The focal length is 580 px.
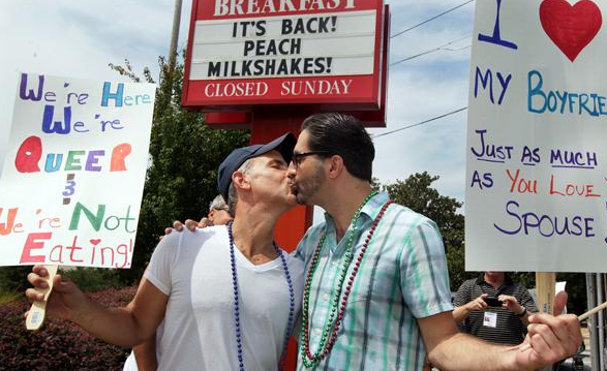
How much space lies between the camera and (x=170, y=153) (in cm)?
1211

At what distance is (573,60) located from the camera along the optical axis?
2779 millimetres

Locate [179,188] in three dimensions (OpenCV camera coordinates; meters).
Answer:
(-2.51, 0.06, 11.84)

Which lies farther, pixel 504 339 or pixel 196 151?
pixel 196 151

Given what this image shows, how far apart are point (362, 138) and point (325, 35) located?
3.18 metres

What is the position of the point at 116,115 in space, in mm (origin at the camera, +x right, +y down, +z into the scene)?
(-828, -311, 2593)

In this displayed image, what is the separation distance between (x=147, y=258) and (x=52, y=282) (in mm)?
10657

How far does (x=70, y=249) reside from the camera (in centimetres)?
229

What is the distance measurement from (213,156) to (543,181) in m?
10.3

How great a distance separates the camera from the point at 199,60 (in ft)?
18.1

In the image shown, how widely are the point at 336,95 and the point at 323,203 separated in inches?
116

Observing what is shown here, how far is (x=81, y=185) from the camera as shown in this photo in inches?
94.5

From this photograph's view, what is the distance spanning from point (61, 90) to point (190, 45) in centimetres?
306

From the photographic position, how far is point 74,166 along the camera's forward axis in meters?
2.45

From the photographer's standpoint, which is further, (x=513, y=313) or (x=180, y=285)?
(x=513, y=313)

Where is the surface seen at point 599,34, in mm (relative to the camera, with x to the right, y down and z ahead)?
(1434, -732, 2820)

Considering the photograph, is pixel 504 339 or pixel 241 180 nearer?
pixel 241 180

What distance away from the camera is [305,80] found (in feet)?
17.0

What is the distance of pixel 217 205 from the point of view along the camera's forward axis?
13.5 feet

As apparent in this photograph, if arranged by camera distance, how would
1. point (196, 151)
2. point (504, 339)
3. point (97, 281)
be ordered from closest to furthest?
1. point (504, 339)
2. point (196, 151)
3. point (97, 281)

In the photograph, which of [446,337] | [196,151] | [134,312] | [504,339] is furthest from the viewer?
[196,151]

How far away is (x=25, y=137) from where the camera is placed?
98.2 inches

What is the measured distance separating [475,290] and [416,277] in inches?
165
